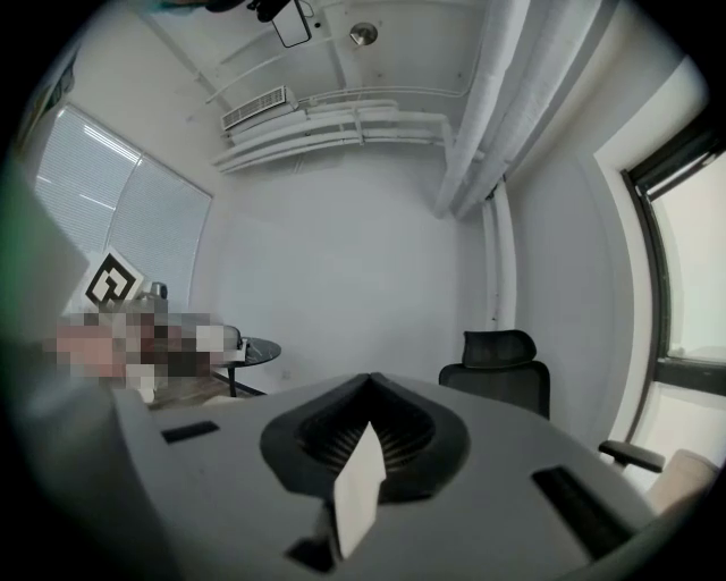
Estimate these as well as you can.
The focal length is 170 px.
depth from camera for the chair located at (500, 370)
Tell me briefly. Looks like 56 centimeters.
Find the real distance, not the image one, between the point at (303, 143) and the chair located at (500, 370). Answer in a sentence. The distance is about 247 centimeters.
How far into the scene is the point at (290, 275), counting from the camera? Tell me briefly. 166 centimeters.
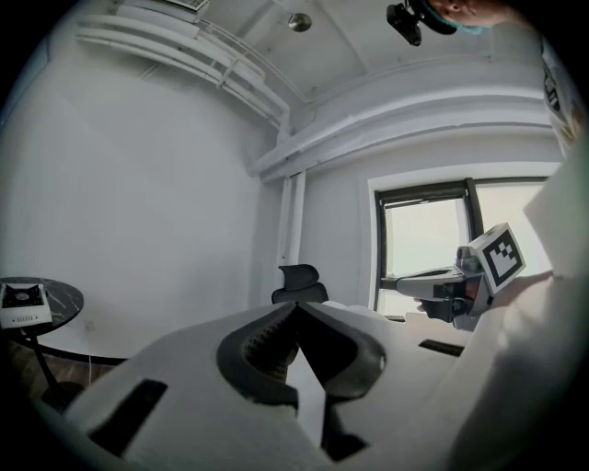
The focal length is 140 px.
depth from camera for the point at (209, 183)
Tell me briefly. Looks like 118 centimeters.
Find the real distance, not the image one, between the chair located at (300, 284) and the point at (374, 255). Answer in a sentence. The distance is about 68 centimeters.
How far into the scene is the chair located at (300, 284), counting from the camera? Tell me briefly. 89 centimeters.
